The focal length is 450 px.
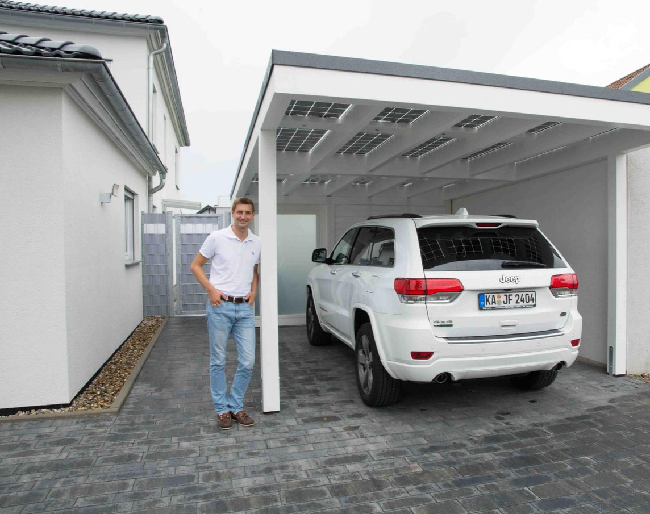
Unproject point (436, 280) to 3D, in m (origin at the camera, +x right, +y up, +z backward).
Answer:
(0.90, -0.19, -3.60)

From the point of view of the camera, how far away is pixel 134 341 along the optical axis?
24.4 feet

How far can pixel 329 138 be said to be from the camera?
5.53m

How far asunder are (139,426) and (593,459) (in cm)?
363

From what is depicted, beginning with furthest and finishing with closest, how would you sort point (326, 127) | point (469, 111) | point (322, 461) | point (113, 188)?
point (113, 188), point (326, 127), point (469, 111), point (322, 461)

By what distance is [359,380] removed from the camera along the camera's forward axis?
4536 mm

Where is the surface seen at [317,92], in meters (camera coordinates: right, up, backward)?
(-0.05, 1.26, -3.42)

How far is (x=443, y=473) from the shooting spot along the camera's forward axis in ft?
10.2

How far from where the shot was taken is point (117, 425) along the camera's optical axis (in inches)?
153

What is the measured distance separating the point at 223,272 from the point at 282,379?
6.33 feet

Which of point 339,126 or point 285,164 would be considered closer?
point 339,126

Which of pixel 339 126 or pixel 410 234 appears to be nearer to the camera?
pixel 410 234

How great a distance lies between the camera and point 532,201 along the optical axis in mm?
6671

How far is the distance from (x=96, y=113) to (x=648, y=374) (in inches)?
286

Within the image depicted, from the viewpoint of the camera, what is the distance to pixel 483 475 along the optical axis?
3.07 metres

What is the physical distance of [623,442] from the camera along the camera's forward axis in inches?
140

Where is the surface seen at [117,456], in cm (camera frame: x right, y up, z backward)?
(-153, -148, -332)

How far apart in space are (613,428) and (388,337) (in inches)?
81.7

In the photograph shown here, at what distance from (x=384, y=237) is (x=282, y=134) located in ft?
6.55

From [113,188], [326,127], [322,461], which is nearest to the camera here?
[322,461]

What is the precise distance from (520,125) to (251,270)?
3.09m

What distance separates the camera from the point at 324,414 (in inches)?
164

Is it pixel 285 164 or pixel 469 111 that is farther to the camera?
pixel 285 164
